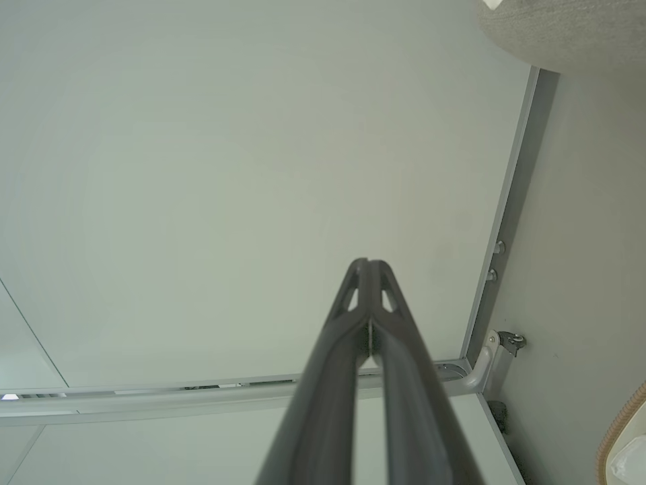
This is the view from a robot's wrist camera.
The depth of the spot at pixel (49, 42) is 60 centimetres.
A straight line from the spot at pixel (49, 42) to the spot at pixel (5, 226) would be 40 centimetres long.
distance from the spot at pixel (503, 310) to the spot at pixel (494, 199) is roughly 36 centimetres
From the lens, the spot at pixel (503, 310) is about 92 centimetres away.
